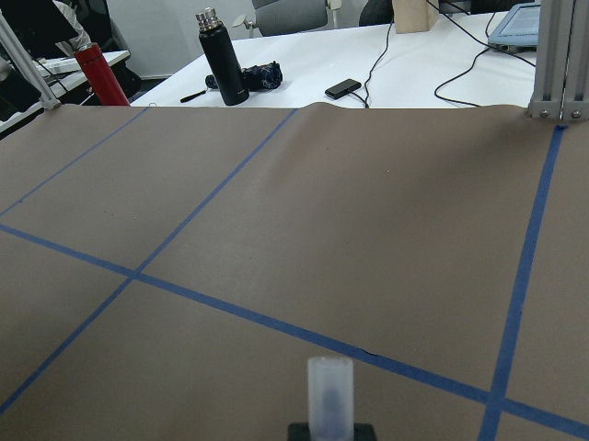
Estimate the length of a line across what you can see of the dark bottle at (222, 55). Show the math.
Physical span ≈ 6.7 cm
Edges: (208, 61), (234, 51)
Apparent span = √((234 - 208)² + (61 - 51)²) = 28 px
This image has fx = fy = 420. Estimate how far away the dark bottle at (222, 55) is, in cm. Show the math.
Depth = focal length · physical span / apparent span = 420 · 6.7 / 28 = 100.5 cm
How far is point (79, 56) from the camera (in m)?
1.049
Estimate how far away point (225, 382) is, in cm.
36.5
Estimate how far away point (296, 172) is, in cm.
58.6
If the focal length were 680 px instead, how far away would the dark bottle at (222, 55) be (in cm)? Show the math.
Depth = focal length · physical span / apparent span = 680 · 6.7 / 28 = 162.7 cm
